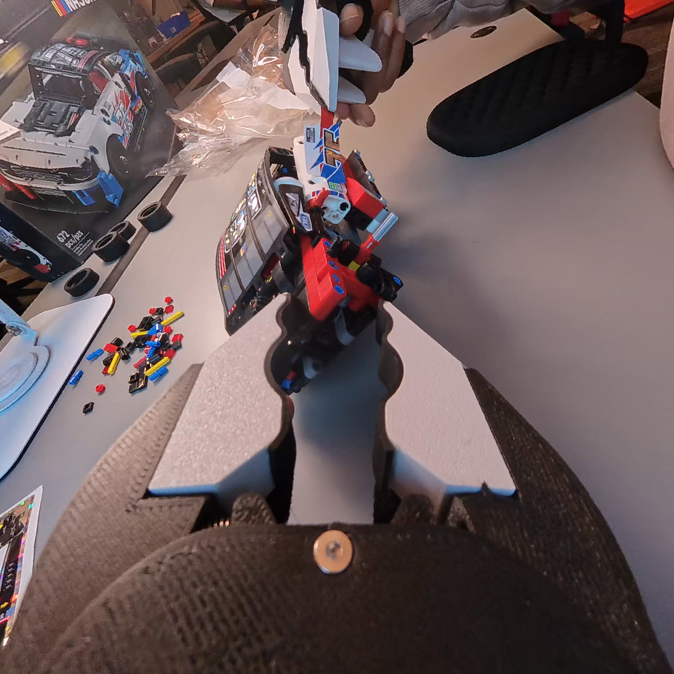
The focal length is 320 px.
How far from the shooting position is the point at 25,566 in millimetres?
215

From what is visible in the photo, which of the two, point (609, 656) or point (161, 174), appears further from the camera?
point (161, 174)

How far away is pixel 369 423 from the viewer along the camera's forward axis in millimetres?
190

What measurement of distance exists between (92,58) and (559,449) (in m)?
0.774

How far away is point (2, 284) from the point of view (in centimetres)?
198.9

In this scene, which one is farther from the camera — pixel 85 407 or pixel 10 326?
pixel 10 326

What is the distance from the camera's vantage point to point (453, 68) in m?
0.442

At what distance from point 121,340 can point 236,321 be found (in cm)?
21.2

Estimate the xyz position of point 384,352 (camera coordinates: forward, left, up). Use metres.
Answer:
(0.104, -0.016, -0.005)

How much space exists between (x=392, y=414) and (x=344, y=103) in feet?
0.924

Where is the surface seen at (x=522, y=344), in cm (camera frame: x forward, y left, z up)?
(18.6, -10.8, -0.4)

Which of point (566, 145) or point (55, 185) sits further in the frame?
point (55, 185)

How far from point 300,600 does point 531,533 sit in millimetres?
41

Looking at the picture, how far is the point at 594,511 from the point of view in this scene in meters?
0.061

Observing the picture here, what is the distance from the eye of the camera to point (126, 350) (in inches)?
12.31

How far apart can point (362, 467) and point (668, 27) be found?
2.965 m

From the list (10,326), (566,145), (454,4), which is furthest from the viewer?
(10,326)

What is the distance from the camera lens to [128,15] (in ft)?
8.010

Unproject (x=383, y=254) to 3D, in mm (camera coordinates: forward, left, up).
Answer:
(272, -40, 70)

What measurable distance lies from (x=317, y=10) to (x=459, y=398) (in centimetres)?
27.1

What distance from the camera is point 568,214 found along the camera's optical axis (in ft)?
0.749

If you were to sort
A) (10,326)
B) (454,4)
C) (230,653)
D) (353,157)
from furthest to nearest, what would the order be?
(10,326), (454,4), (353,157), (230,653)

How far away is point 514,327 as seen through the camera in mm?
194
